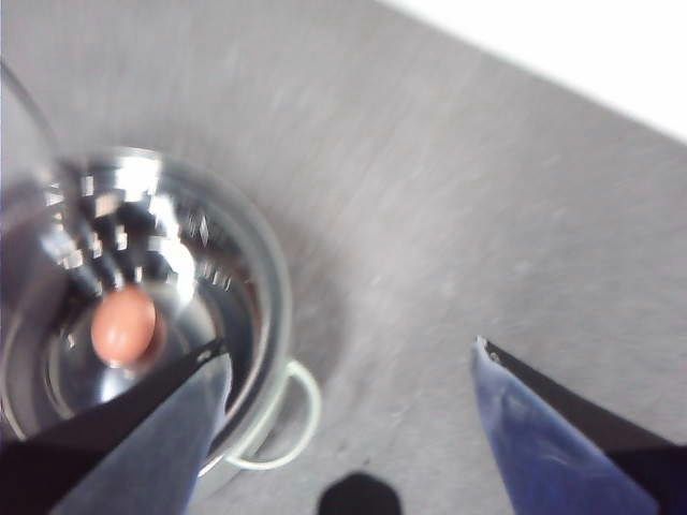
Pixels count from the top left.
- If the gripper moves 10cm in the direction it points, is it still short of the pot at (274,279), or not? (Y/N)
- Y
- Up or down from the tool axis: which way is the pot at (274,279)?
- down
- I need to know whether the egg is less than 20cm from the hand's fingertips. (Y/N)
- N
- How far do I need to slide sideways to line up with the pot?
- left: 5.2cm
